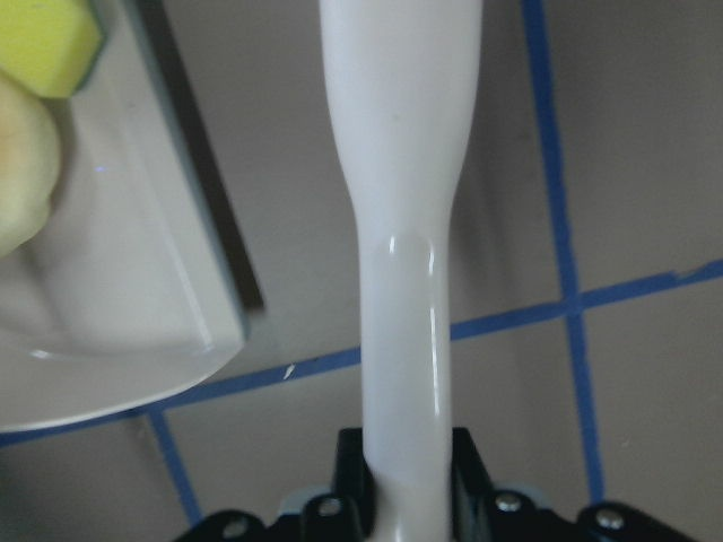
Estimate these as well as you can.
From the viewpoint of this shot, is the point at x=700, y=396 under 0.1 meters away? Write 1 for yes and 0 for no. 0
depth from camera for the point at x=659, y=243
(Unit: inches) Roughly 10.6 inches from the viewpoint.
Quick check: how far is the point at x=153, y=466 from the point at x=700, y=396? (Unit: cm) They're about 31.9 centimeters apart.
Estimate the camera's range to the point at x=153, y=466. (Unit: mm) 312 millimeters.
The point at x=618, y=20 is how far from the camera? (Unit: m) I'd estimate 0.240 meters.
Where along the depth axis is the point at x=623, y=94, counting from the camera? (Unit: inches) It's roughly 9.8 inches from the lens.
